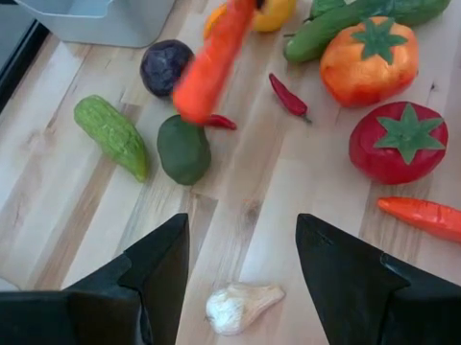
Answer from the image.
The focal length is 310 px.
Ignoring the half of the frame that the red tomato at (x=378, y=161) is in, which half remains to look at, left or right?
Left.
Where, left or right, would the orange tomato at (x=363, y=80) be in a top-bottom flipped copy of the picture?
Right.
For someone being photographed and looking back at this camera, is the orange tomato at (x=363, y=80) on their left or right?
Left.
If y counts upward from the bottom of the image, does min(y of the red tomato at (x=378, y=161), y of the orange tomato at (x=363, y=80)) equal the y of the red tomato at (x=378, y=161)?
Yes.
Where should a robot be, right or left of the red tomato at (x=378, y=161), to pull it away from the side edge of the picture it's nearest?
Left.
